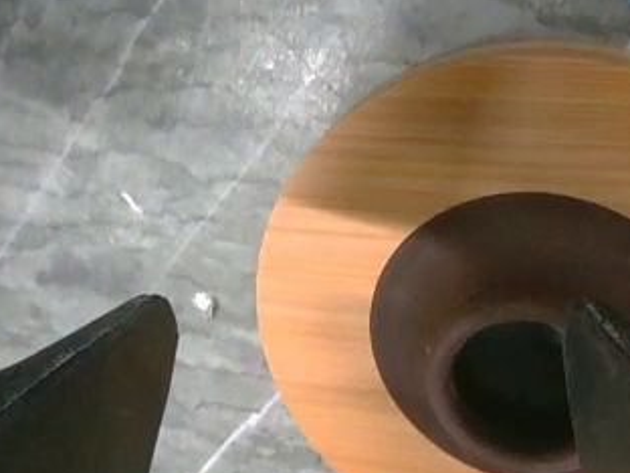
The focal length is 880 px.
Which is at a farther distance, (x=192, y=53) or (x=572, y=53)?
(x=192, y=53)

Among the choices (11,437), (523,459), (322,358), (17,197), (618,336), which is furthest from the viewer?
(17,197)

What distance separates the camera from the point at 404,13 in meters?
0.16

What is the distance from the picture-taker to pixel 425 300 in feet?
0.56

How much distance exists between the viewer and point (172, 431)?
24.0 cm

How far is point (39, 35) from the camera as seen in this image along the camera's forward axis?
0.639 ft

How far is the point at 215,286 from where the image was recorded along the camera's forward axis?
0.693 feet

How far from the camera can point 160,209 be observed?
0.21m

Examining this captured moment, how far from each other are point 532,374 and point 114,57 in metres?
0.11

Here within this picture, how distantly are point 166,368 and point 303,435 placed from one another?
81 mm

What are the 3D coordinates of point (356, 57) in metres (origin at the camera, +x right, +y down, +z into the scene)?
(0.008, -0.035, 0.170)

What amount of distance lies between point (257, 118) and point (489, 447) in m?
0.08

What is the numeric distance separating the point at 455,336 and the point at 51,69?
0.11 metres

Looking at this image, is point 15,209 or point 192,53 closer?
point 192,53

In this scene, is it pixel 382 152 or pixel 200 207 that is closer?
pixel 382 152

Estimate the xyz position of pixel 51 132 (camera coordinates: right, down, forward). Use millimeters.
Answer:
(-60, -24, 206)

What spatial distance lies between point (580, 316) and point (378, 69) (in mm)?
65

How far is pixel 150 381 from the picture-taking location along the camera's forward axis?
0.14 m

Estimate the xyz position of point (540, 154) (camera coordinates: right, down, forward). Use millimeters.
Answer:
(40, -15, 154)

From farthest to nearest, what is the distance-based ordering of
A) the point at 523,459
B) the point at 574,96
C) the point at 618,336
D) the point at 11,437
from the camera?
the point at 523,459
the point at 574,96
the point at 618,336
the point at 11,437

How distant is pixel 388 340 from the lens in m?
0.18

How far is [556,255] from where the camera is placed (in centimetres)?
15.8
